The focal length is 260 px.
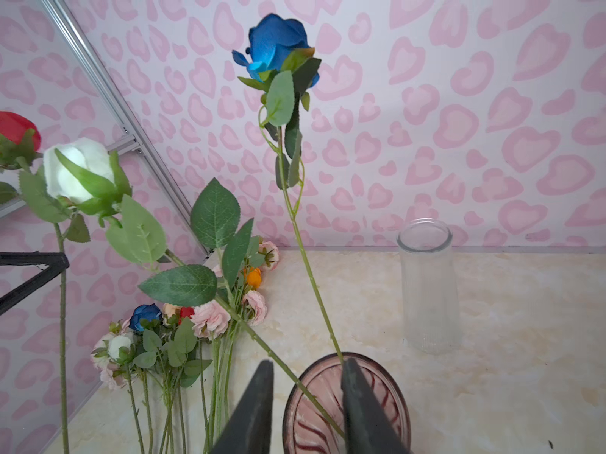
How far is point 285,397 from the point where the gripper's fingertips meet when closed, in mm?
403

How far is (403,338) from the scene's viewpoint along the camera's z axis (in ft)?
1.438

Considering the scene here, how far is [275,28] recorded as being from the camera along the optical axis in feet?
0.672

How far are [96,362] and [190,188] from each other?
0.484 metres

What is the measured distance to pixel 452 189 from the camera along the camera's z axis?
509 millimetres

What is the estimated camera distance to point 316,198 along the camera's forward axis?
0.653 metres

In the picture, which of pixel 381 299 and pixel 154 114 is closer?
pixel 381 299

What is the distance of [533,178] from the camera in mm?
444

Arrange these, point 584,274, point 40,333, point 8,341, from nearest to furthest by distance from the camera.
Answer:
point 584,274, point 8,341, point 40,333

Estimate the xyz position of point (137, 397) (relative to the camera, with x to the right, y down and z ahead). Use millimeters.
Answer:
(-345, 332, 530)

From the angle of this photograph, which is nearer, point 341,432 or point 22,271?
point 341,432

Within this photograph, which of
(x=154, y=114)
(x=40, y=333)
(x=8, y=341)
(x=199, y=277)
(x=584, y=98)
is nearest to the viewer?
(x=199, y=277)

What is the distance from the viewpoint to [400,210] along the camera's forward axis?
0.579 metres

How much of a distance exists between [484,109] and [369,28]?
0.747ft

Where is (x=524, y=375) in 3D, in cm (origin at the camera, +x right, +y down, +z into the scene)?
(30.5, 19.1, 34.4)

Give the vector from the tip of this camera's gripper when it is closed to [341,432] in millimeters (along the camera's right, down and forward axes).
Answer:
(34, 122, 132)

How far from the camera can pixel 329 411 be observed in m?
0.229

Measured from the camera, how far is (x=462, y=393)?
35.2 centimetres

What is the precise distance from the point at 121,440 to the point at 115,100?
0.739 meters

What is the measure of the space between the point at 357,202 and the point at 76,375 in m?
0.791

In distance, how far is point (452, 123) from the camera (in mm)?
446

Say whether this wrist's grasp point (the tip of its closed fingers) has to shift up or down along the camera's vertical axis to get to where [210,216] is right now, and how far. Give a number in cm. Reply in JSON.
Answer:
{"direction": "up", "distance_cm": 5.9}

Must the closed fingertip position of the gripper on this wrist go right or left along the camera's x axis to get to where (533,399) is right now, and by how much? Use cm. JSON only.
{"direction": "right", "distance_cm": 29.7}

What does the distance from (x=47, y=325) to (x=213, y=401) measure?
0.453 m

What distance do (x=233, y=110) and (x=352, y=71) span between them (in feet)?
0.950

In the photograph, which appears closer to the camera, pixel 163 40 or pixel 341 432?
pixel 341 432

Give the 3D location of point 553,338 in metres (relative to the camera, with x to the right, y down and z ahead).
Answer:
(0.366, 0.151, 0.364)
